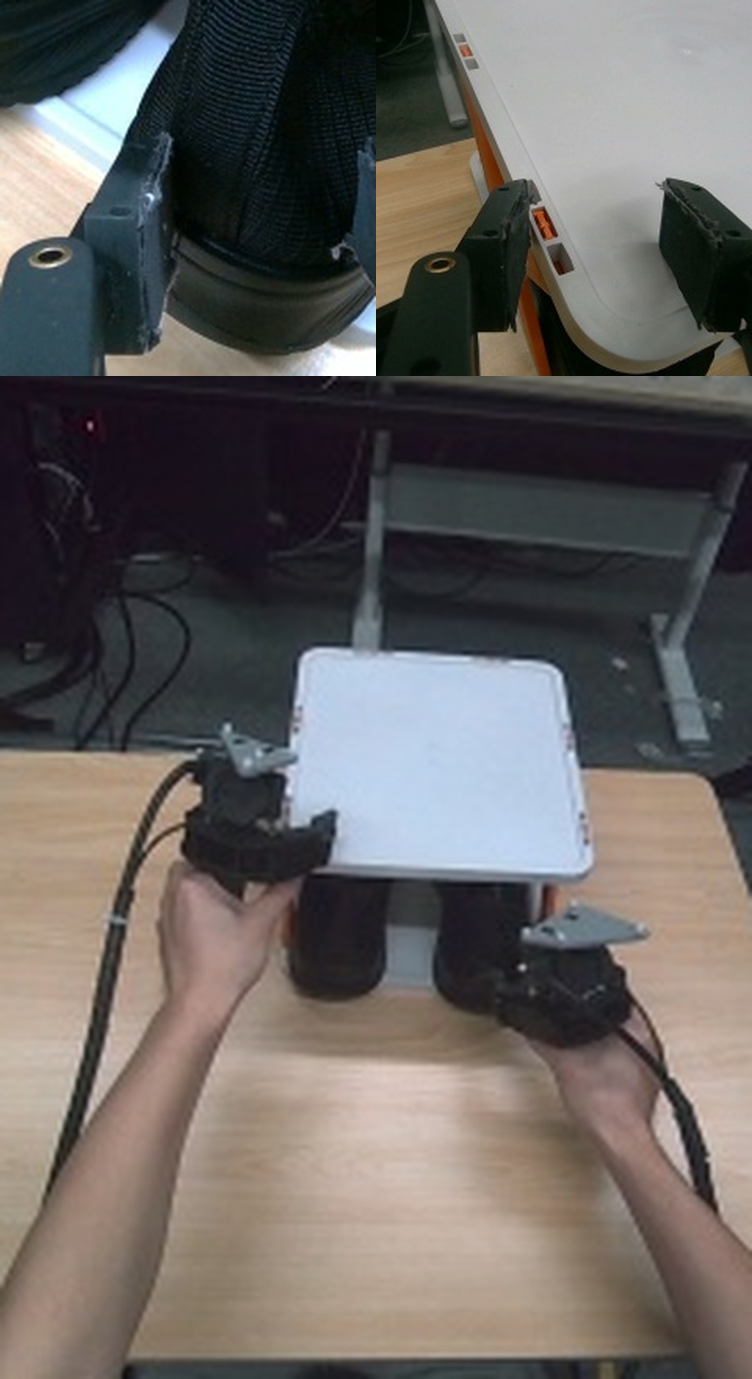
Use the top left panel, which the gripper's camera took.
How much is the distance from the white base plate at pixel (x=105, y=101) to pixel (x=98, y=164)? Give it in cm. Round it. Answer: 3 cm
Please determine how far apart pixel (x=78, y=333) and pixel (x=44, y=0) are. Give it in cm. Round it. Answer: 14 cm
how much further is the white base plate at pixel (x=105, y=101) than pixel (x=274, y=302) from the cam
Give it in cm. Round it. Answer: 7 cm
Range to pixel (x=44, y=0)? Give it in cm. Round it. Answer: 16 cm
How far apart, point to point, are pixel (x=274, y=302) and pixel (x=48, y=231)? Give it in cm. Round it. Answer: 9 cm
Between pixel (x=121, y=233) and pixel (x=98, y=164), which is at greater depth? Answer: pixel (x=98, y=164)
